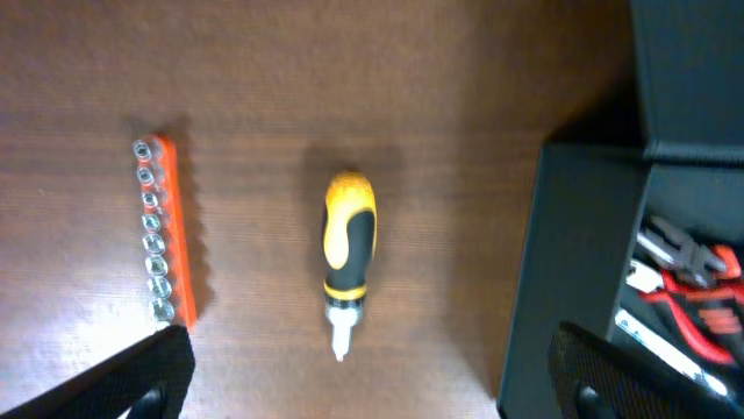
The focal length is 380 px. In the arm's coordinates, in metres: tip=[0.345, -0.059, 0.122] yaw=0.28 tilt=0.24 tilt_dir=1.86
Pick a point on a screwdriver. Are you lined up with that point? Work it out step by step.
Screwdriver: pixel (350, 217)
Going straight down, the gripper lands at: (372, 231)
Offset right in the image ≈ -0.012 m
Offset up in the image ≈ 0.010 m
Image right, in the arm's axes = (cos(yaw), sin(yaw)) = (cos(0.28), sin(0.28)) = (0.961, 0.276)
Image up, in the arm's axes = (-sin(yaw), cos(yaw)) = (-0.276, 0.961)
Move = offset right · image right + offset up · image up = -0.012 · (0.961, 0.276) + 0.010 · (-0.276, 0.961) = (-0.014, 0.006) m
Goal = tip + move = (0.345, -0.059) + (-0.014, 0.006) = (0.331, -0.053) m
Length of the move = √((-0.014)² + 0.006²) = 0.015 m
Lined up (within 0.02 m)? 0.015 < 0.02, so yes
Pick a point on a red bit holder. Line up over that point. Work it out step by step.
Red bit holder: pixel (154, 147)
Going straight down, the gripper lands at: (372, 231)
Offset right in the image ≈ -0.117 m
Offset up in the image ≈ 0.043 m
Image right, in the arm's axes = (cos(yaw), sin(yaw)) = (cos(0.28), sin(0.28)) = (0.961, 0.276)
Image up, in the arm's axes = (-sin(yaw), cos(yaw)) = (-0.276, 0.961)
Move = offset right · image right + offset up · image up = -0.117 · (0.961, 0.276) + 0.043 · (-0.276, 0.961) = (-0.124, 0.009) m
Goal = tip + move = (0.345, -0.059) + (-0.124, 0.009) = (0.221, -0.050) m
Length of the move = √((-0.124)² + 0.009²) = 0.124 m
Lined up to begin with (within 0.02 m)? 0.124 ≥ 0.02, so no
